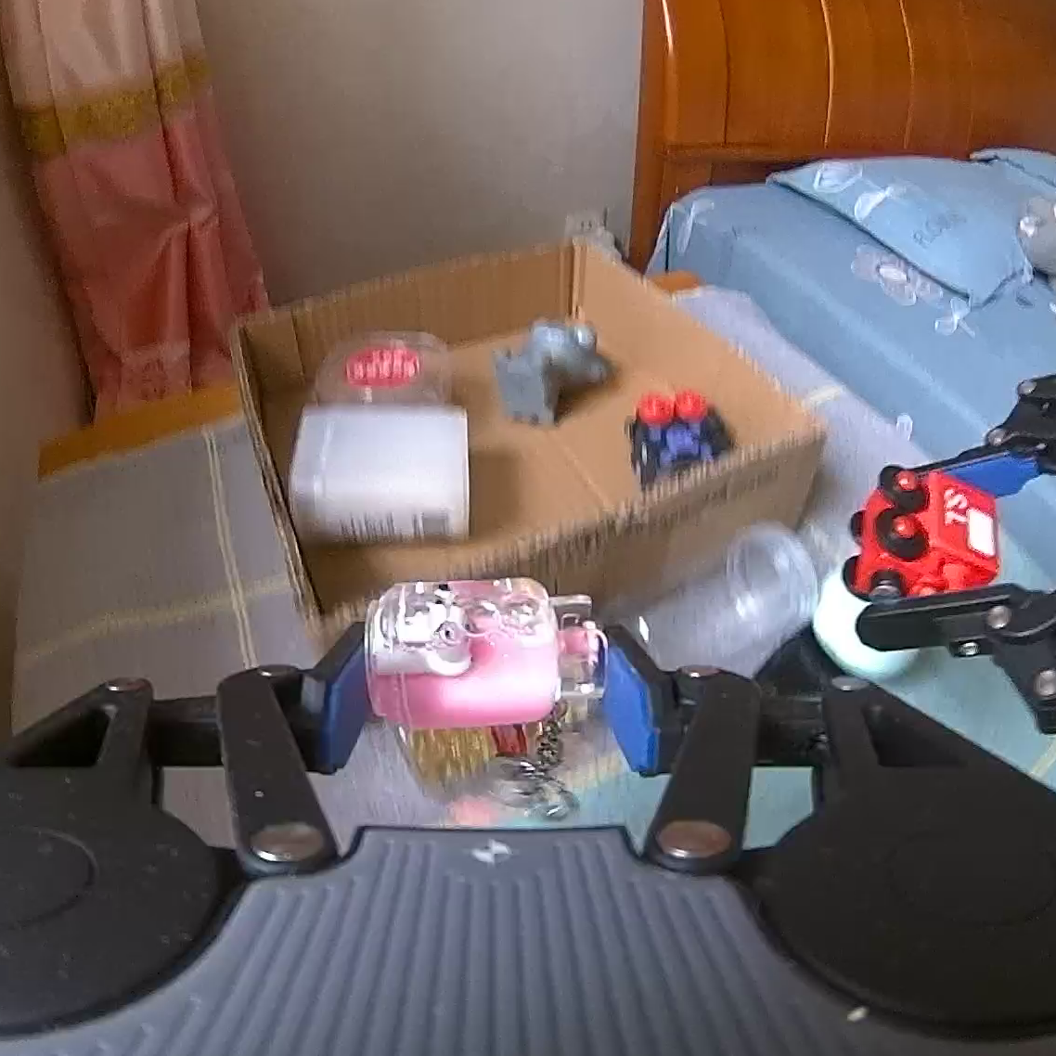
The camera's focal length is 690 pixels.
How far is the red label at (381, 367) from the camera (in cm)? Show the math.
Physical size ≈ 4.3 cm
Edge pixels: (344, 367), (419, 367)
Size in the image = 419 - 344 = 75 px
Distance from the camera = focal length * physical size / size in the image = 690 * 4.3 / 75 = 39.6 cm
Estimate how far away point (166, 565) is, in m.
0.343
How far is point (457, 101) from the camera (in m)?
1.005
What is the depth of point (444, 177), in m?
1.083
